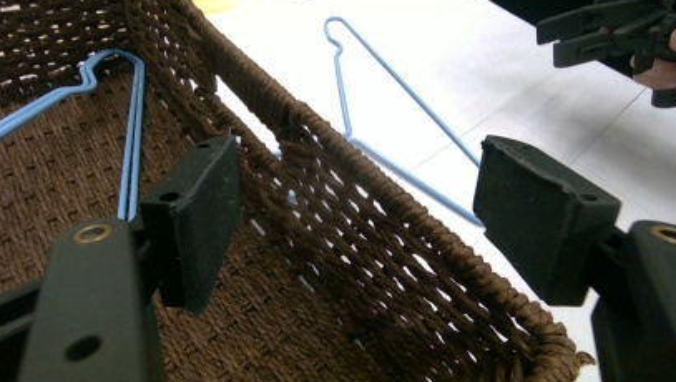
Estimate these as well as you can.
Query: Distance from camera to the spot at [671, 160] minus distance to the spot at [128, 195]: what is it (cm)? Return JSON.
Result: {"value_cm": 15.6}
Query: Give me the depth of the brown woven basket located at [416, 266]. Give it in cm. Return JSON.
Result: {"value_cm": 15.3}
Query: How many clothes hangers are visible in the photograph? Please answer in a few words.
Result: Two hangers
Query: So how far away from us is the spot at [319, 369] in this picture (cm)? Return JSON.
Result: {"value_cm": 20.5}
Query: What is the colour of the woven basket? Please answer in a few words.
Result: Dark brown
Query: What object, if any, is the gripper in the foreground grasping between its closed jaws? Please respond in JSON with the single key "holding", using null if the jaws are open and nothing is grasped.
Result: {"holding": null}
